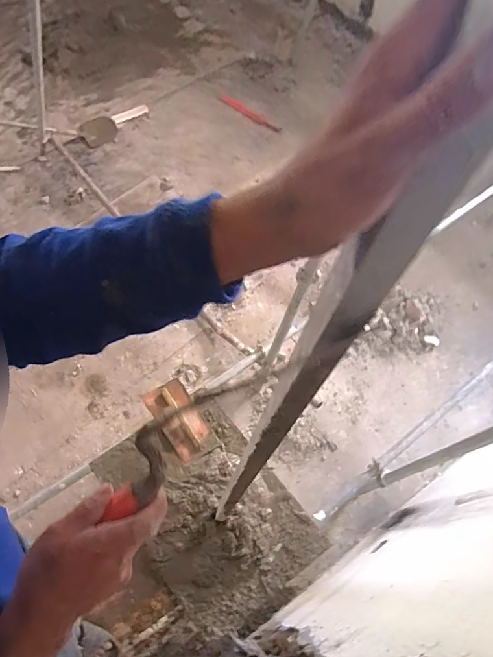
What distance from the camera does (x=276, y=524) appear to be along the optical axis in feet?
4.155

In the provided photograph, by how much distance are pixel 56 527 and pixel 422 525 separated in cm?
177.9

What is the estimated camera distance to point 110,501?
30.4 centimetres

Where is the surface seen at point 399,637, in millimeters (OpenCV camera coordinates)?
(379, 770, 953)

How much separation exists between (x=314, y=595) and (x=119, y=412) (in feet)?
4.462

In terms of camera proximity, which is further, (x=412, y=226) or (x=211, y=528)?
(x=211, y=528)

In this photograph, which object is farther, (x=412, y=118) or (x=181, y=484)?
(x=181, y=484)

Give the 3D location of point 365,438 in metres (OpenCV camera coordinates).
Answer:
(0.657, 0.660, 2.419)

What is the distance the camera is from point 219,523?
118.7cm

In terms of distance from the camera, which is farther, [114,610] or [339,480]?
[339,480]

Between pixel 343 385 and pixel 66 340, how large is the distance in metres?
2.396

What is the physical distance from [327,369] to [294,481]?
202.9 centimetres

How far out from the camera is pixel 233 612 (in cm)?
109.7

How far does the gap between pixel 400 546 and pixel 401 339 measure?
137.8 cm

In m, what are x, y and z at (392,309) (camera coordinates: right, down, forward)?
(0.863, -0.061, 2.844)

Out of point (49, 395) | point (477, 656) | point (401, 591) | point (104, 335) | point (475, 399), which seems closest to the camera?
point (104, 335)

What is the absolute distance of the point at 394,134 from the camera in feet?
0.629

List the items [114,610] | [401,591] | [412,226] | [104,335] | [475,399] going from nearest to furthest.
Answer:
1. [412,226]
2. [104,335]
3. [114,610]
4. [401,591]
5. [475,399]

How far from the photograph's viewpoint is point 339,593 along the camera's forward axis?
152.6 centimetres

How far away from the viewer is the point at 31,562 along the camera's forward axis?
0.267 m

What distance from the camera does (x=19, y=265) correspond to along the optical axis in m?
0.266

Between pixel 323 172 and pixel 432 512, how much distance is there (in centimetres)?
190.6

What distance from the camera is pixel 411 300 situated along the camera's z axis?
9.283 feet
